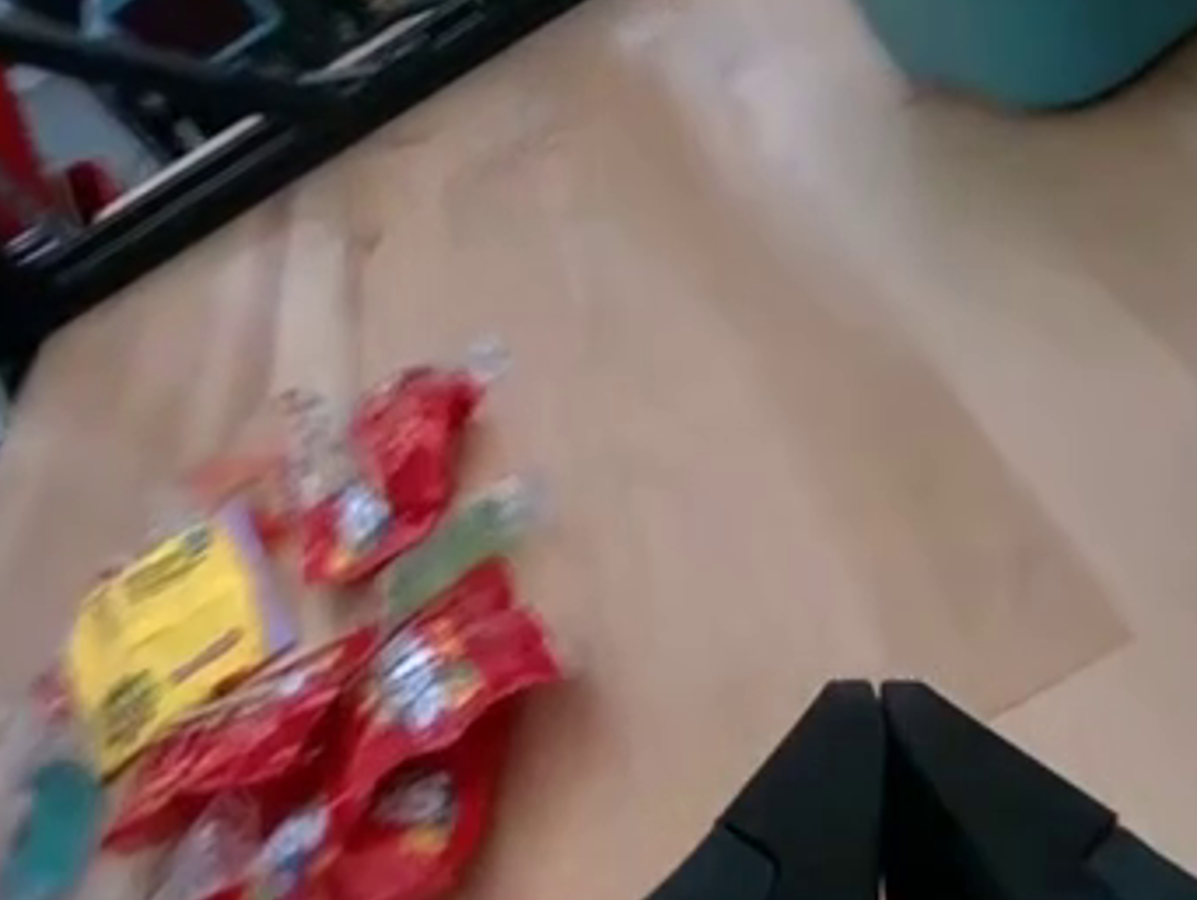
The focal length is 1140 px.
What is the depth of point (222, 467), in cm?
43.9
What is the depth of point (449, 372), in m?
0.417
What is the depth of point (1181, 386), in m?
0.267
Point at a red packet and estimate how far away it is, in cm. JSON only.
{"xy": [421, 831], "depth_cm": 26.2}
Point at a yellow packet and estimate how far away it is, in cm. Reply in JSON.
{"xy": [180, 625], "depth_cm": 36.6}
